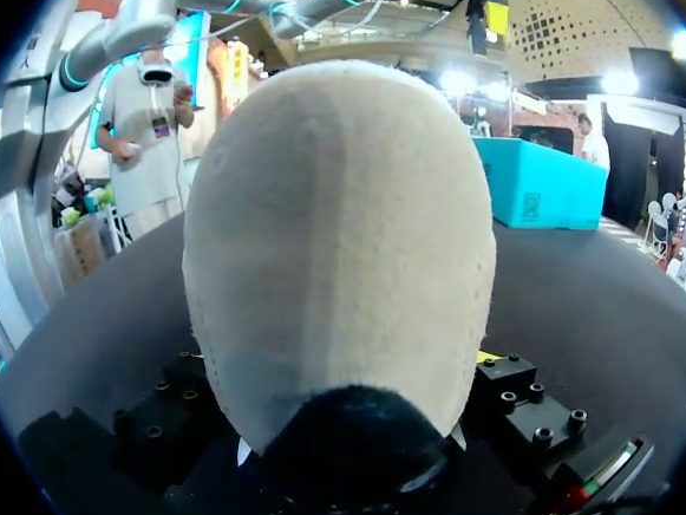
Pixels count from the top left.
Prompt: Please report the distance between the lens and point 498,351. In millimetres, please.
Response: 124 mm

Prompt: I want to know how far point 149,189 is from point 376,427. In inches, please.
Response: 43.2 in

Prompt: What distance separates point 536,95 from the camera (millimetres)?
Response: 3102 mm

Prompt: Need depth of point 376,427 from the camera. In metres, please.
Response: 0.040 m

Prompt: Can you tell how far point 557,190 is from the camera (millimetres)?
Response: 293 mm

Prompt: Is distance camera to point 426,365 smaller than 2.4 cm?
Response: no

